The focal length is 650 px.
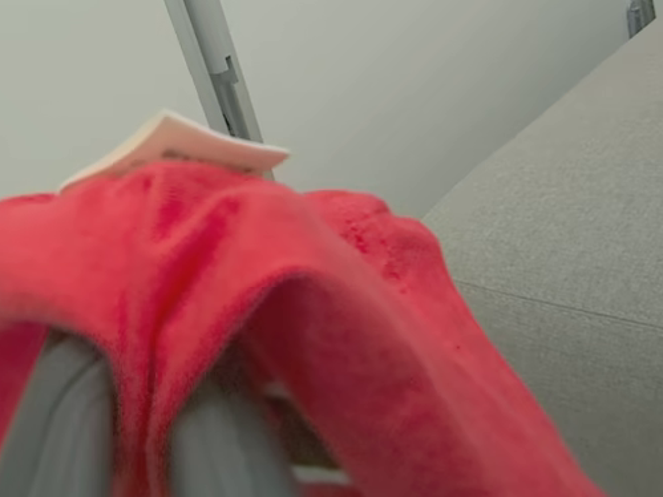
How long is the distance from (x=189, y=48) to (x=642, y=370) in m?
0.524

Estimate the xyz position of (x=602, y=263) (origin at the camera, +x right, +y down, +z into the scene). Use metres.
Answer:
(0.183, 0.009, 0.514)

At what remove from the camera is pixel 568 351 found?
50.3cm

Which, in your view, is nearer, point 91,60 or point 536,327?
point 536,327

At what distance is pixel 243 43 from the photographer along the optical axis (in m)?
0.777

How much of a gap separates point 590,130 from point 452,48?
18.88 inches

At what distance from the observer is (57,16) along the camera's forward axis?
1.935ft

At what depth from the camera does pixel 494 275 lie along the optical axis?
0.553 metres

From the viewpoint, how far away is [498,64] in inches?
47.55

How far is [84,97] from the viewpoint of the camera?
62.7 cm

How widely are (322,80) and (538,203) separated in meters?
0.397

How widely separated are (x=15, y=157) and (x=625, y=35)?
1412 millimetres

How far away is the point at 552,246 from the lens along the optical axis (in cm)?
54.5

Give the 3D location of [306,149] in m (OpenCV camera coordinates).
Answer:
(-0.032, -0.134, 0.887)

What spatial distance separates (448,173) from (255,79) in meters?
0.450

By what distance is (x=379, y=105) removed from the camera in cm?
98.6

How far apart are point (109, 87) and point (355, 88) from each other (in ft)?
1.312

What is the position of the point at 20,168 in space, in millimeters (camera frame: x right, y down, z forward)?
(-299, -77, 585)

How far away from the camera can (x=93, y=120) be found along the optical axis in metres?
0.639
